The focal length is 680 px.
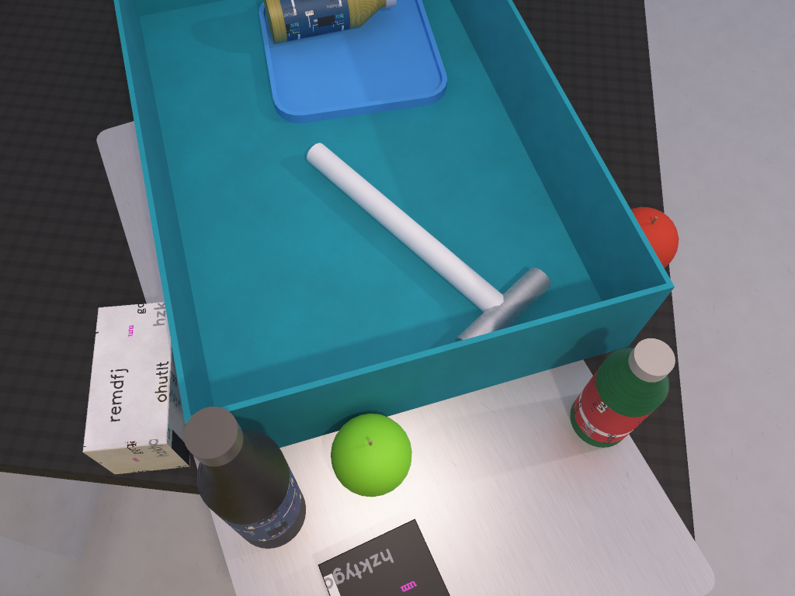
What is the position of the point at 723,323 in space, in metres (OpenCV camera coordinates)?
(0.731, 0.058, 1.525)

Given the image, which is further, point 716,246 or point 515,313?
point 716,246

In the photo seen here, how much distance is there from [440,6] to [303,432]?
59.1 centimetres

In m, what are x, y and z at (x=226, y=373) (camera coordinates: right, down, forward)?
(-0.161, 0.071, 0.640)

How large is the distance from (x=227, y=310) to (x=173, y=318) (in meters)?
0.14

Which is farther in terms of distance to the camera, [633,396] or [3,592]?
[3,592]

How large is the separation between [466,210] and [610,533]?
34.9 cm

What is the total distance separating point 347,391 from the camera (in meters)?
0.54

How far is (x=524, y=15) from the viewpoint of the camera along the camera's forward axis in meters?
0.88

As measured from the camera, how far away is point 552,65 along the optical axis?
84.2cm

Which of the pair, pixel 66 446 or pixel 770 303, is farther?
pixel 770 303

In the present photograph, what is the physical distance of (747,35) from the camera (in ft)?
6.45

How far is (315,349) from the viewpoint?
2.144ft

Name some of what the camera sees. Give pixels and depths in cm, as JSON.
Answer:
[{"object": "tray", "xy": [357, 67], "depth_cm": 82.6}]

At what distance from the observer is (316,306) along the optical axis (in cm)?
67.5

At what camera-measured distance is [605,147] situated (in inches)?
30.78

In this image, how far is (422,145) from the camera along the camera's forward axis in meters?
0.77

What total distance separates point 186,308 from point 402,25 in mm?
473
